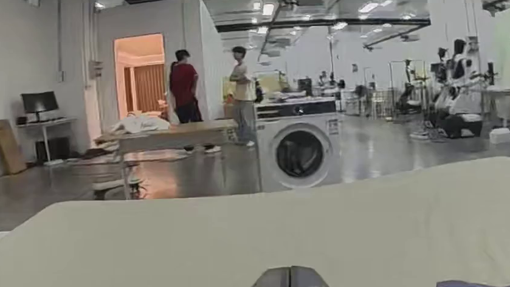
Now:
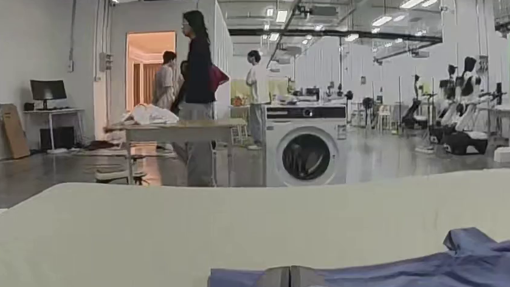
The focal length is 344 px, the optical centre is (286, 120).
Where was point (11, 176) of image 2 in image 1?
[10, 191]
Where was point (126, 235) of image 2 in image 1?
[122, 255]
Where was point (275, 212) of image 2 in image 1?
[268, 219]
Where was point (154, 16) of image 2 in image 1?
[140, 19]
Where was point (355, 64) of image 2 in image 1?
[346, 52]
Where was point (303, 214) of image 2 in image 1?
[296, 219]
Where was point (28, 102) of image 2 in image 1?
[21, 116]
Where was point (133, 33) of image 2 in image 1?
[120, 37]
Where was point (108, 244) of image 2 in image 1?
[105, 266]
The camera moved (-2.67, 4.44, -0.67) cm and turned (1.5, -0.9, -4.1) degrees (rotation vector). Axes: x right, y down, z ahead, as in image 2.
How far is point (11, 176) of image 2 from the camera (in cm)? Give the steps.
In image 1: (10, 191)
Lens distortion: too large to triangulate
Depth by eye ≈ 343.1 cm
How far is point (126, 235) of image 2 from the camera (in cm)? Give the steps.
In image 1: (122, 255)
Lens distortion: too large to triangulate
Depth by eye ≈ 76.3 cm
